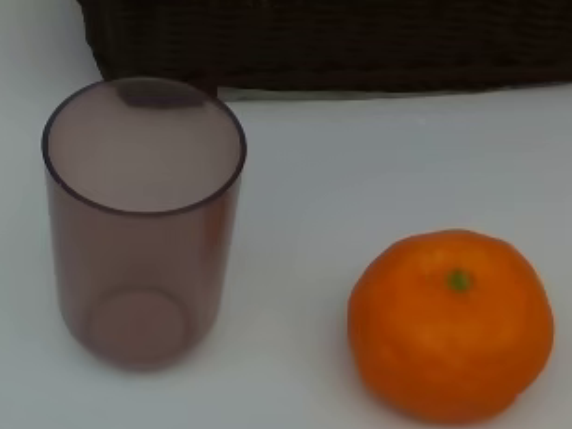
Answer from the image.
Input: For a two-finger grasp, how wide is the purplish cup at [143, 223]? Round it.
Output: 6 cm.
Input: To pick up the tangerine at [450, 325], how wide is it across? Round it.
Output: 7 cm.
